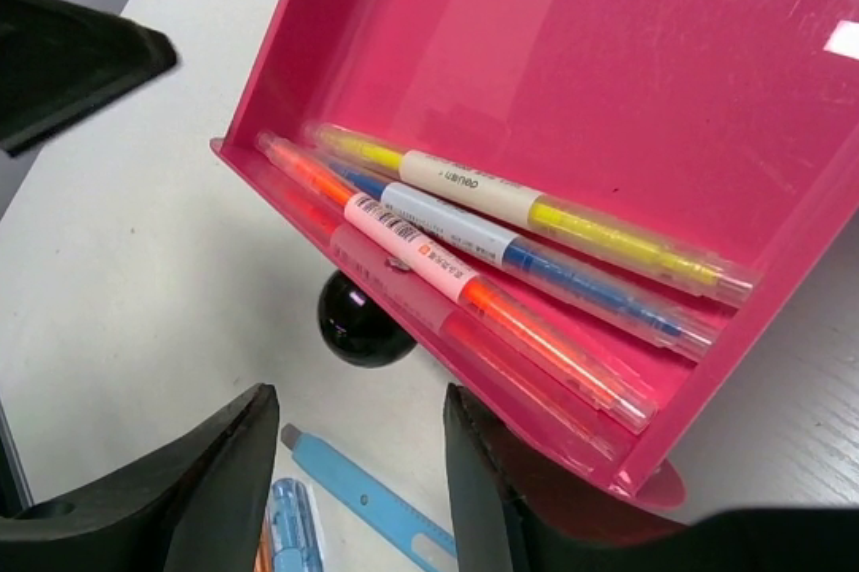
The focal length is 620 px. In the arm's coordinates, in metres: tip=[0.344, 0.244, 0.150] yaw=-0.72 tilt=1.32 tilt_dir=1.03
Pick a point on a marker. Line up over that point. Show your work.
Marker: at (694, 270)
Where the gripper would land: (558, 473)
Offset right in the image: about 0.076 m
Offset up in the image: about 0.017 m
Image right, in the arm's axes = (cos(yaw), sin(yaw)) = (cos(-0.72), sin(-0.72)) = (0.752, -0.659)
Image up, in the arm's axes = (-sin(yaw), cos(yaw)) = (0.659, 0.752)
Move = offset right * image right + offset up * image up = 0.076 * (0.752, -0.659) + 0.017 * (0.659, 0.752) = (0.068, -0.037) m
New position = tip + move = (0.344, 0.244) + (0.068, -0.037) = (0.412, 0.207) m
Distance to move = sqrt(0.068^2 + (-0.037)^2) = 0.077 m
Lined up before the move (within 0.02 m)? 0.077 >= 0.02, so no
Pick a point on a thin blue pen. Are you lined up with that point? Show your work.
Thin blue pen: at (613, 299)
Where the gripper would land: (558, 473)
Offset right in the image: about 0.058 m
Offset up in the image: about 0.017 m
Image right, in the arm's axes = (cos(yaw), sin(yaw)) = (cos(-0.72), sin(-0.72)) = (0.752, -0.659)
Image up, in the arm's axes = (-sin(yaw), cos(yaw)) = (0.659, 0.752)
Move = offset right * image right + offset up * image up = 0.058 * (0.752, -0.659) + 0.017 * (0.659, 0.752) = (0.055, -0.025) m
New position = tip + move = (0.344, 0.244) + (0.055, -0.025) = (0.399, 0.219) m
Distance to move = sqrt(0.055^2 + (-0.025)^2) = 0.060 m
Lined up (within 0.02 m)? 0.060 >= 0.02, so no
